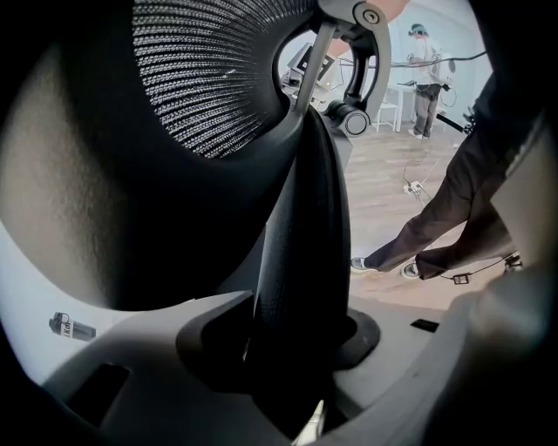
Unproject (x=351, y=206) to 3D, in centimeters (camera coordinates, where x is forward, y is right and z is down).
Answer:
(112.8, 67.2, -15.0)

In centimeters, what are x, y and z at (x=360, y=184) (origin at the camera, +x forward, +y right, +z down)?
(122.2, 84.7, -39.7)

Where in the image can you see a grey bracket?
(381, 65)

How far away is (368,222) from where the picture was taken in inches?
38.86

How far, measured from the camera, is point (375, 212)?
1.003m

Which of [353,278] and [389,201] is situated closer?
[353,278]

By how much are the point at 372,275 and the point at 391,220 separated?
50.2 centimetres

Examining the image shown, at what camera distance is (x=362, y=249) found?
2.951ft

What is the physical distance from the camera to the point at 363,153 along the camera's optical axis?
1463 millimetres

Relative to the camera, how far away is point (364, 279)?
78.6cm

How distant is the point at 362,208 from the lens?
1.073m

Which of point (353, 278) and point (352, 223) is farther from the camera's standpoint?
point (352, 223)

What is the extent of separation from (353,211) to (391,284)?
2.203 ft

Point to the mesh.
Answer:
(208, 78)

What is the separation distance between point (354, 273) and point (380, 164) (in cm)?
132.8

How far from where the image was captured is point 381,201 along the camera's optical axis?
1.033m

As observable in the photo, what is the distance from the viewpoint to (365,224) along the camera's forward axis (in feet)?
3.242

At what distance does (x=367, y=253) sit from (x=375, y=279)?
0.640 ft
